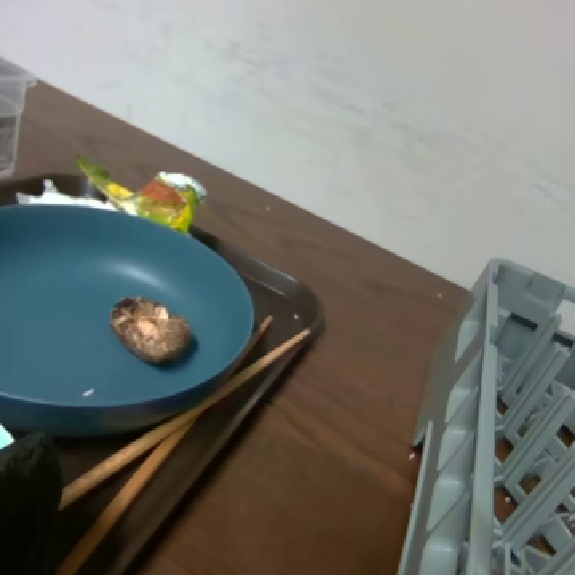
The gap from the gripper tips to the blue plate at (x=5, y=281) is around 13.0 in.
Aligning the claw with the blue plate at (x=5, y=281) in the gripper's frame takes 8.4 in to the left and 2.8 in down.
